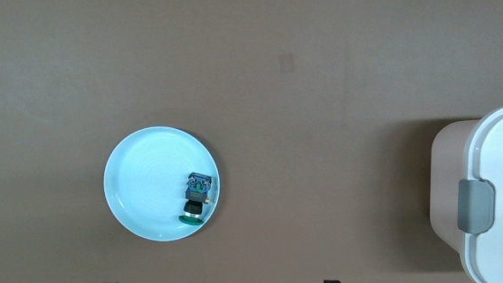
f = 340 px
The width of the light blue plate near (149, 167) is 18 centimeters.
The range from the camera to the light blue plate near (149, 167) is 55 centimeters.
